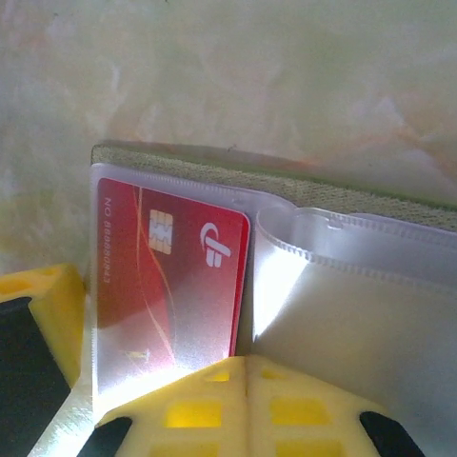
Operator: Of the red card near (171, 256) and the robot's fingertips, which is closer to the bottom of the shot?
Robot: the robot's fingertips
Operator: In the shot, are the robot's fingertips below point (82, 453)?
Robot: no
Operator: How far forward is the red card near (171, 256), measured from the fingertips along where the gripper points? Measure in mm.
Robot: 25 millimeters
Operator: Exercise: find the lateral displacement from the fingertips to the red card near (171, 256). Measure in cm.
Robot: left: 2.1 centimeters
